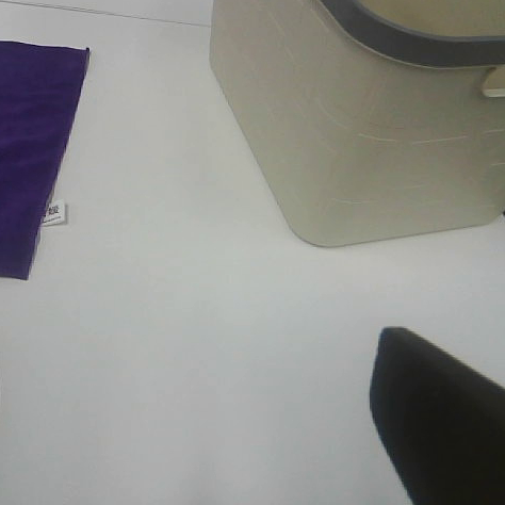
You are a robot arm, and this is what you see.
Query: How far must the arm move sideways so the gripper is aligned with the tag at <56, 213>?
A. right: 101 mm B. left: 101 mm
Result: B
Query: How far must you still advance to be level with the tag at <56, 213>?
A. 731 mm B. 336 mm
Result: B
